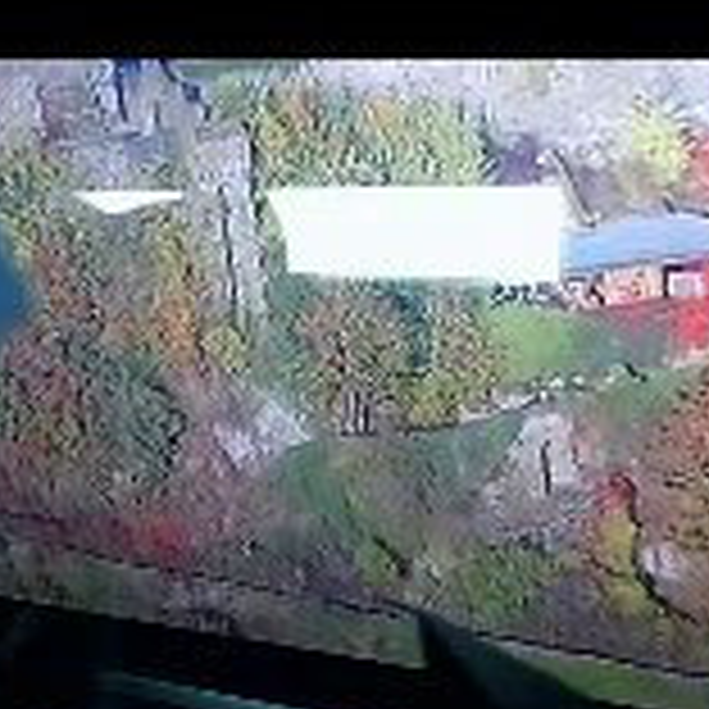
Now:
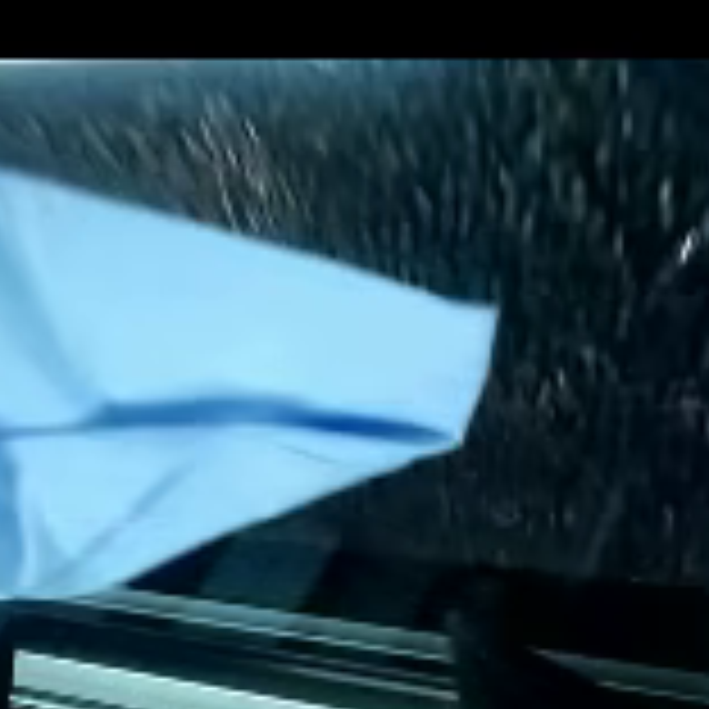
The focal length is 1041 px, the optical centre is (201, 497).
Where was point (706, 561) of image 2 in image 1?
out of view
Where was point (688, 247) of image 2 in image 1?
out of view
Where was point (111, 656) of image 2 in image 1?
out of view
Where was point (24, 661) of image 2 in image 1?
out of view
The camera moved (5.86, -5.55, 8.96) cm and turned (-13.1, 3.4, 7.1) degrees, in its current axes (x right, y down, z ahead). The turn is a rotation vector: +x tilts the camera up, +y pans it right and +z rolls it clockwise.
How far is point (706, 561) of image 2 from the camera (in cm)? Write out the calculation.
Match in image 1: out of view, so can't triangulate
Depth ≈ 30.6 cm
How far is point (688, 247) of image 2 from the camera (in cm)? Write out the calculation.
Match in image 1: out of view, so can't triangulate
Depth ≈ 25.4 cm
